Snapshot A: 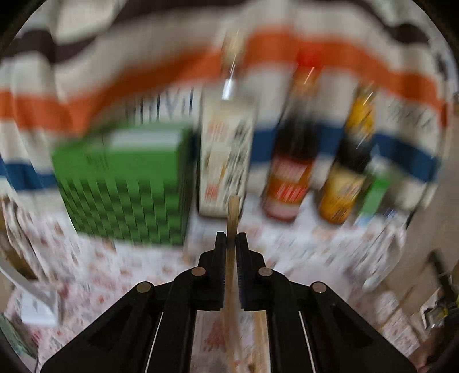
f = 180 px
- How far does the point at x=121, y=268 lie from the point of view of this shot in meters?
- Approximately 0.252m
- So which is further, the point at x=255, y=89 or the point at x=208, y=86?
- The point at x=208, y=86
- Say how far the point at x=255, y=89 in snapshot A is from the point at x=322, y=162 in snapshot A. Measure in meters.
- Approximately 0.155m
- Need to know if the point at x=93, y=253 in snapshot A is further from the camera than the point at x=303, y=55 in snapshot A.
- Yes
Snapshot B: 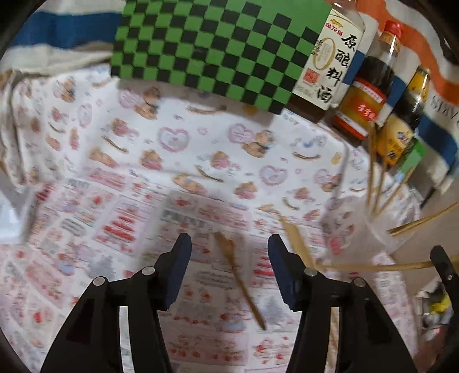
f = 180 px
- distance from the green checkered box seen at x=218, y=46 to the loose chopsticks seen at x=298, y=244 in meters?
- Approximately 0.261m
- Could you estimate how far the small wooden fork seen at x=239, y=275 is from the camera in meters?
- Approximately 0.175m
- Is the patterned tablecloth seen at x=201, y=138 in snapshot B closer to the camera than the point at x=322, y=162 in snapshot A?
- Yes
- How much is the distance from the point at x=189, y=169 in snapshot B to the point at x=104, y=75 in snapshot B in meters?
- Approximately 0.163m
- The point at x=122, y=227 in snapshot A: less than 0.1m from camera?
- No
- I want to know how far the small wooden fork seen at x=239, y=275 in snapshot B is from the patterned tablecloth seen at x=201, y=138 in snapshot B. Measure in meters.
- Approximately 0.157m
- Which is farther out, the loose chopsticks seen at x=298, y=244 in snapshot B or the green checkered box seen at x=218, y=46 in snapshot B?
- The loose chopsticks
